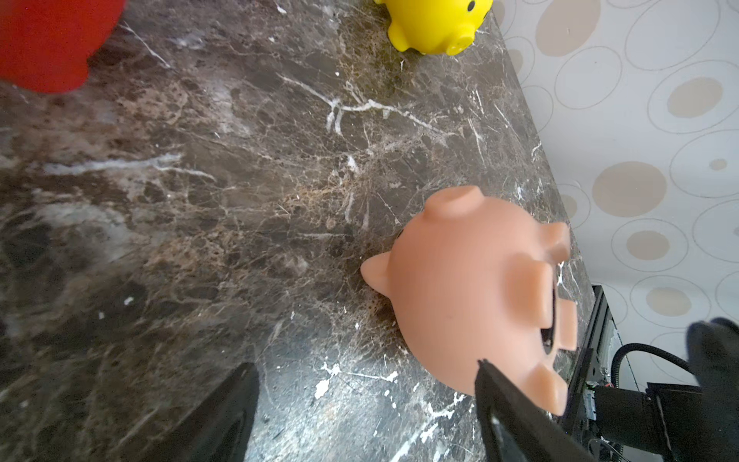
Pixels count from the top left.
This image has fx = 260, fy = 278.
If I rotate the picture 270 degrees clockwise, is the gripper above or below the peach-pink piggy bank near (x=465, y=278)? below
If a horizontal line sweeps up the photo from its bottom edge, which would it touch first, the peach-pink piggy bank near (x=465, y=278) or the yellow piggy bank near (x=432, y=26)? the peach-pink piggy bank
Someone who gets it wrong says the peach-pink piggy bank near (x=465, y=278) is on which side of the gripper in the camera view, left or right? left
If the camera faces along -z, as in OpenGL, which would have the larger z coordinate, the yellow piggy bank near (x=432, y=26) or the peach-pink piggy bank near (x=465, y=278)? the peach-pink piggy bank
